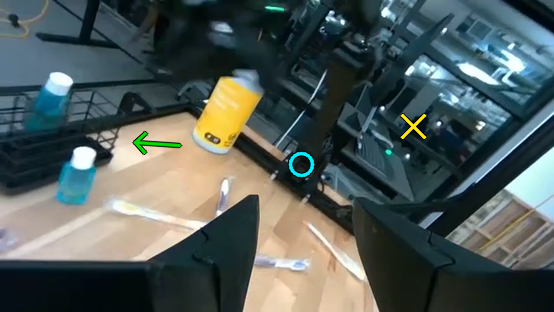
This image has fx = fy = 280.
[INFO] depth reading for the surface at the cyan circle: 75.7 centimetres
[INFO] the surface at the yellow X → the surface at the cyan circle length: 320.5 centimetres
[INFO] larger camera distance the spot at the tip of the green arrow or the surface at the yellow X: The surface at the yellow X
